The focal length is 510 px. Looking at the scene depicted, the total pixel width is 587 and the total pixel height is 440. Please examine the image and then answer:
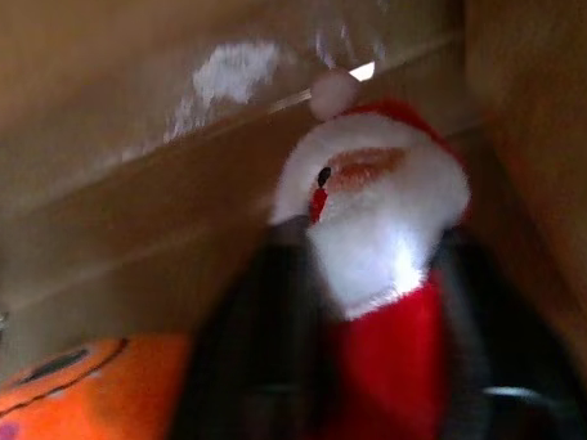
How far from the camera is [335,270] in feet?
0.267

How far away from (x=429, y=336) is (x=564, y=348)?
0.020 meters

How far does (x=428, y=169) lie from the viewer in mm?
87

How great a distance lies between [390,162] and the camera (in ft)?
0.291

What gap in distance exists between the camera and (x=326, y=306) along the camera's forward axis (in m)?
0.085

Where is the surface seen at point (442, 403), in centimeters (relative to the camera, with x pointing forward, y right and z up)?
(7.8, 2.3, -2.8)

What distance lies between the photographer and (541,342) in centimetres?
6.7

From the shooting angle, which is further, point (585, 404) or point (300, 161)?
point (300, 161)

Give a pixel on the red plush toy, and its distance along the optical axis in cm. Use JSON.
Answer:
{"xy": [371, 202], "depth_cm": 8.2}

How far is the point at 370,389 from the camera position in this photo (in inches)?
3.20

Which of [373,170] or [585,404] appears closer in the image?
[585,404]

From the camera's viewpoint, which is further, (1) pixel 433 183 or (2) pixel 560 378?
(1) pixel 433 183

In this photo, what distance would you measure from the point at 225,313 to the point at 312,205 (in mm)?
27

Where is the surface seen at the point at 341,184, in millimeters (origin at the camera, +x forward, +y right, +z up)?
(90, 9, 6)

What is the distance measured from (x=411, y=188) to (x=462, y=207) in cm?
1.2

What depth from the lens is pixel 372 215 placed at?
81mm

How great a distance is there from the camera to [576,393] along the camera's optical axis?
0.197 ft
